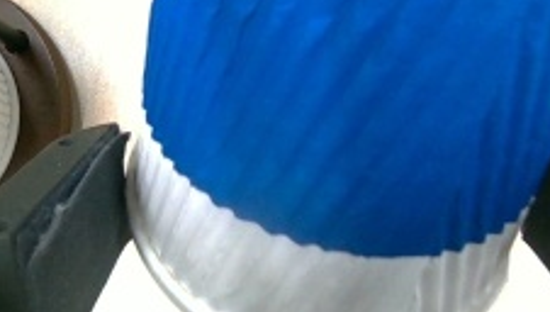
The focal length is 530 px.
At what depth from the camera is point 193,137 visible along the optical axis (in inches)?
2.82

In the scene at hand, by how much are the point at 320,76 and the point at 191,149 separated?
0.87 inches

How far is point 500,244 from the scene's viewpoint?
7.9cm

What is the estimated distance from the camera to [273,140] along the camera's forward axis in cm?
6.6

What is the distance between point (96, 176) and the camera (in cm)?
8.1

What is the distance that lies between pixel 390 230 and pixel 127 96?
14.9 centimetres

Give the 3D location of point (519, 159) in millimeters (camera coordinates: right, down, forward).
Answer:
(32, 0, 68)

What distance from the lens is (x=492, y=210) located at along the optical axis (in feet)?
0.237

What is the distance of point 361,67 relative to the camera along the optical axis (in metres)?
0.060

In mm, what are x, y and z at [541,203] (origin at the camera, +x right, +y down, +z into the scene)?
(43, 8, 86)

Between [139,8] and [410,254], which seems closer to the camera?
[410,254]

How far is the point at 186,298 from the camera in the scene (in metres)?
0.084

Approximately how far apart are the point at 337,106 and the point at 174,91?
23 mm

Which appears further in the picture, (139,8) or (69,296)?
(139,8)

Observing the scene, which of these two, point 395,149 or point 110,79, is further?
point 110,79

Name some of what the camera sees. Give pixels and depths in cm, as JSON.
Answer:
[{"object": "blue cup", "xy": [368, 20], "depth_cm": 5.7}]

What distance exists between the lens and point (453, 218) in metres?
0.070
